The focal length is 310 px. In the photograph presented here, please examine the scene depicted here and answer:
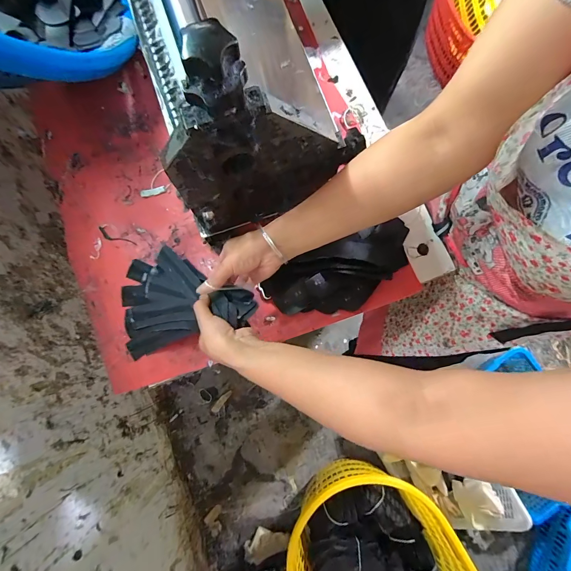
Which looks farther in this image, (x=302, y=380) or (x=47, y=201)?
(x=47, y=201)

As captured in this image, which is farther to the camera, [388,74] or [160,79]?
[388,74]

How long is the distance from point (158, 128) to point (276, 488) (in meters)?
1.19

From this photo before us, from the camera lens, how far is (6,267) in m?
0.63

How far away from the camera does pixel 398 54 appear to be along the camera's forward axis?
749mm

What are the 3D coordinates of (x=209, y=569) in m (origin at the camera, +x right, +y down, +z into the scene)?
(-0.262, 0.972, 1.068)

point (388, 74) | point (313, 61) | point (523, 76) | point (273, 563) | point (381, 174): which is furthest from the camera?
point (273, 563)

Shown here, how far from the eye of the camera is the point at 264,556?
105.2 centimetres

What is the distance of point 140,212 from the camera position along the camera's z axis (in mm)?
530

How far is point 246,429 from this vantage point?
1149mm

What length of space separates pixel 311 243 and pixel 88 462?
0.69m

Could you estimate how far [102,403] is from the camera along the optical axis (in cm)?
78.8

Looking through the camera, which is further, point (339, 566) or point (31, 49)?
point (339, 566)

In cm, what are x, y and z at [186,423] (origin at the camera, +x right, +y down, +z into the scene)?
(-35.9, 49.9, 113.1)

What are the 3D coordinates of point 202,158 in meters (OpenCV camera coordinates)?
(-0.077, -0.118, 0.290)

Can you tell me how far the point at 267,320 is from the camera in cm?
49.5

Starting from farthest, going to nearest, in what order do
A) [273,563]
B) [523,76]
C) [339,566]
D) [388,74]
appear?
[273,563], [339,566], [388,74], [523,76]

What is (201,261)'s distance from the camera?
52.2 centimetres

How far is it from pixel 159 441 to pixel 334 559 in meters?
0.64

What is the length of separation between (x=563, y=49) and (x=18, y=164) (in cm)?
103.8

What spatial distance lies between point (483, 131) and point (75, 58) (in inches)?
20.30

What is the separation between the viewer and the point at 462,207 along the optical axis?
0.43 metres

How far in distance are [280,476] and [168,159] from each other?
1.19 meters
